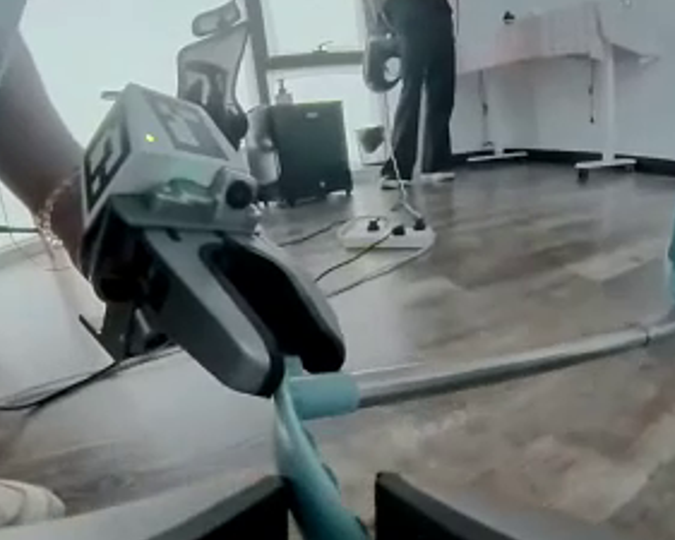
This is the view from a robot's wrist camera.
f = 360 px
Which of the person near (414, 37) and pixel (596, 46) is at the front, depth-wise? pixel (596, 46)
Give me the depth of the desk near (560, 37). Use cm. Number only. 159.9
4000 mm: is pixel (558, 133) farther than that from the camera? No.
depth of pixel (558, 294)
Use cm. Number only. 55.8
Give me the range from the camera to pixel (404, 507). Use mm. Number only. 78
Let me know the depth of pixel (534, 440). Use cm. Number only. 28.9
